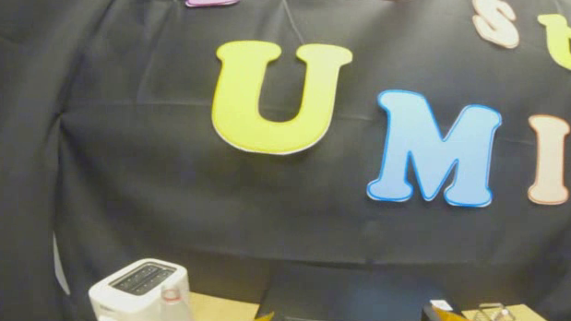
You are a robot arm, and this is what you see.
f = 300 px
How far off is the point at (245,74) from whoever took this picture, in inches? 29.7 inches
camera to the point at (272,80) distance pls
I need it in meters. 0.760 meters
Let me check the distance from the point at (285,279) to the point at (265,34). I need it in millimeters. 707 millimeters
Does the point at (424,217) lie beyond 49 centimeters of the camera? yes
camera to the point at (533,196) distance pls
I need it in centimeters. 65.0 centimeters
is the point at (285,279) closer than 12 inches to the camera no
